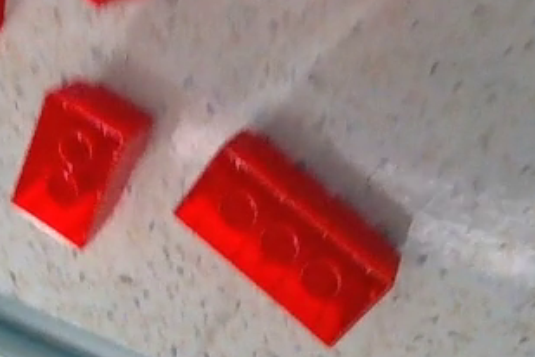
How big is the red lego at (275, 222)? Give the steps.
Actual span ~ 6.3 cm
Edge pixels: (209, 166), (372, 305)
Span in the image = sqrt((372 - 209)**2 + (305 - 166)**2) = 214 px
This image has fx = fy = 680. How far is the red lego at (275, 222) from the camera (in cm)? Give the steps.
Depth = focal length * actual span / span in the image = 680 * 6.3 / 214 = 20.0 cm
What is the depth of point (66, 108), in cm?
21.8
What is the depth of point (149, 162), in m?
0.239
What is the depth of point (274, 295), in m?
0.207
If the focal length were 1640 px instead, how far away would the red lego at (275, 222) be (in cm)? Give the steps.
Depth = focal length * actual span / span in the image = 1640 * 6.3 / 214 = 48.3 cm
